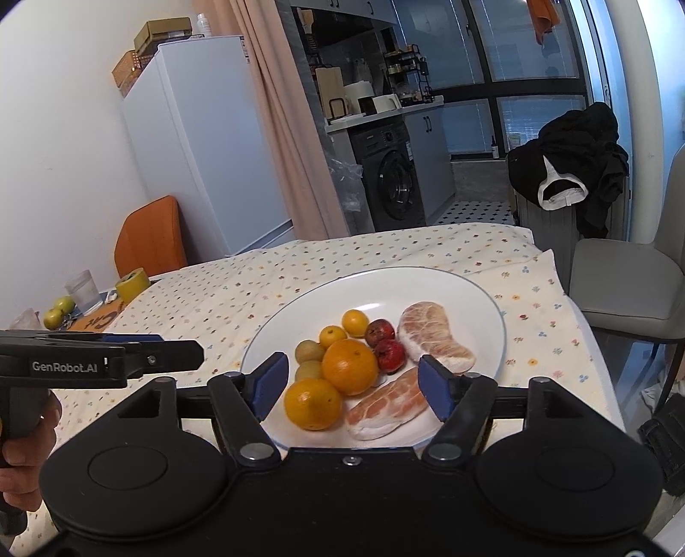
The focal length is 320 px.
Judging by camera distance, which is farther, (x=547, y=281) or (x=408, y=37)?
(x=408, y=37)

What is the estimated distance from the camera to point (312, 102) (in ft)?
4.218

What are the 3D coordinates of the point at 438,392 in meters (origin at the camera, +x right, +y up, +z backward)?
(0.029, -0.037, -0.101)

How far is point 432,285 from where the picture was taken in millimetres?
285

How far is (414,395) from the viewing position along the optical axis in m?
0.191

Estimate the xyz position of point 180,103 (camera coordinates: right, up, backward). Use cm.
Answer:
(-57.9, 60.4, -83.6)

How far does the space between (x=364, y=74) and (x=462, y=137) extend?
3.252ft

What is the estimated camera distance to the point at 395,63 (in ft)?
7.353

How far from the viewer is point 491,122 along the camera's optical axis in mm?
2201

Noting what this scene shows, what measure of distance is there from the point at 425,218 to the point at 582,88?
1.655m

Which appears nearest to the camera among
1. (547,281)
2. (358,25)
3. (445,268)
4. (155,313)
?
(547,281)

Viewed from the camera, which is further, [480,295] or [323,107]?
[323,107]

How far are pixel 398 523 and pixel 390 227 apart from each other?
1.866m

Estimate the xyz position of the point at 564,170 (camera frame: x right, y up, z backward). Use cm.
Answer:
(66.7, 35.5, -80.1)

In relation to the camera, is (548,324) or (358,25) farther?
(358,25)

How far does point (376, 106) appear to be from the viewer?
175.0 centimetres

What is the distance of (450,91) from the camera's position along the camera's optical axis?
2240 mm

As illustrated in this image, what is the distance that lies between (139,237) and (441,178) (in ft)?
6.970

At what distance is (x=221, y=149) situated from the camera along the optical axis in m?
1.000

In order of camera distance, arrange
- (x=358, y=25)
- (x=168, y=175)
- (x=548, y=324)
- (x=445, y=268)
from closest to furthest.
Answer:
(x=548, y=324) → (x=445, y=268) → (x=168, y=175) → (x=358, y=25)

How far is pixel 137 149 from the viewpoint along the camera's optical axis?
110.9 centimetres

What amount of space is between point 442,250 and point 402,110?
1.768 metres

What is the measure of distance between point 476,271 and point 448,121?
8.492 ft
